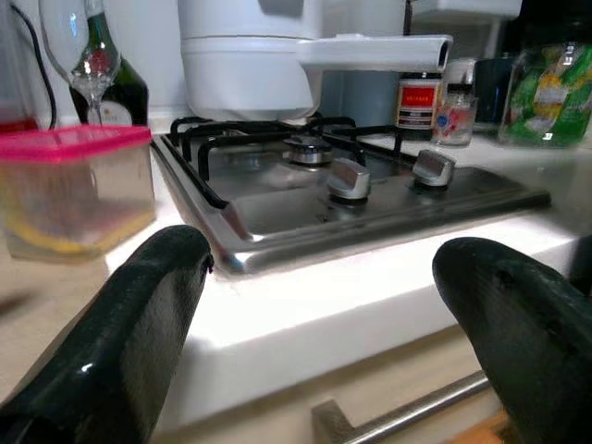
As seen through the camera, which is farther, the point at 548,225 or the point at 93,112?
the point at 93,112

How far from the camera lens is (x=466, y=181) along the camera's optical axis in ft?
1.027

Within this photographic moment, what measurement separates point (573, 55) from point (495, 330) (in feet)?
1.903

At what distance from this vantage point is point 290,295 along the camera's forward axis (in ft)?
0.600

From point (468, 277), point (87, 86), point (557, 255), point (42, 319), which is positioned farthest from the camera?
point (87, 86)

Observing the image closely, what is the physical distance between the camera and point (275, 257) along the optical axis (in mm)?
207

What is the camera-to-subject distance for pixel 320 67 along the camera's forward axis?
17.61 inches

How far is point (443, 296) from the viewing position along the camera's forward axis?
101mm

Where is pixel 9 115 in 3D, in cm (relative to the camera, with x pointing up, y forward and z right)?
(11.3, 41.2, -31.6)

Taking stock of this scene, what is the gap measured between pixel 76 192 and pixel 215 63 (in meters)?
0.288

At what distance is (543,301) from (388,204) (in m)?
0.195

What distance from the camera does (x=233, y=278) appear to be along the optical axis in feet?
0.646

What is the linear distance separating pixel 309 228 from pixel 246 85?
0.917 feet

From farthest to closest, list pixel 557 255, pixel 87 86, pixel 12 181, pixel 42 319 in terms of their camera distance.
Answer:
pixel 87 86 → pixel 557 255 → pixel 12 181 → pixel 42 319

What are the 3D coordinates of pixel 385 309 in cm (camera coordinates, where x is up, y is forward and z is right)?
(-4.6, 18.4, 4.5)

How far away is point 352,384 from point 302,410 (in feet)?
0.102

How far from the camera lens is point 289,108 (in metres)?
0.465

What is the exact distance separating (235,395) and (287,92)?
0.375 meters

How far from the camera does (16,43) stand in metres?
0.446

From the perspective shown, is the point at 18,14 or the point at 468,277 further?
the point at 18,14

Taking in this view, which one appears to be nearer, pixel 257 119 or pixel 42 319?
pixel 42 319

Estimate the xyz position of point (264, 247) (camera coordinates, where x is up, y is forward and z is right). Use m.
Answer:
(-0.017, 0.207, -0.017)

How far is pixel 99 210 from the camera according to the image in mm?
227
